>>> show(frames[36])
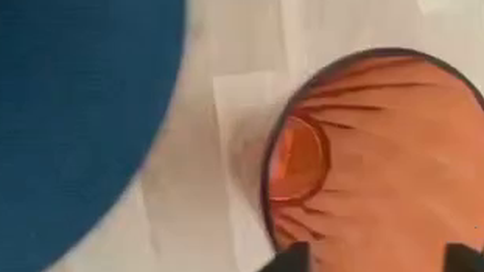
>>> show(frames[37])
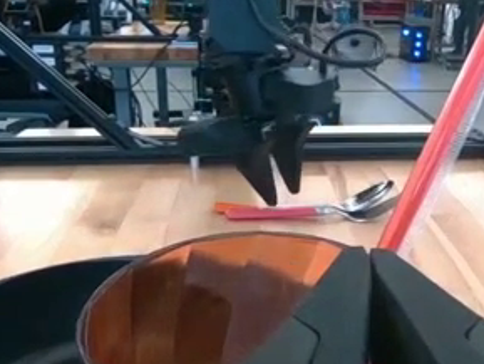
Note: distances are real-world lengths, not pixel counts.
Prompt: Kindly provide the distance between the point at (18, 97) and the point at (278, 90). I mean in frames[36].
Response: Close to 14 cm.

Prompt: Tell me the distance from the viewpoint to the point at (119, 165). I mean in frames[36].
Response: I'd say 29 cm.

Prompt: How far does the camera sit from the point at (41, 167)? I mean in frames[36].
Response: I'd say 28 cm.

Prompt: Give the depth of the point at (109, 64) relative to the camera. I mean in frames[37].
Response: 225 cm or so.

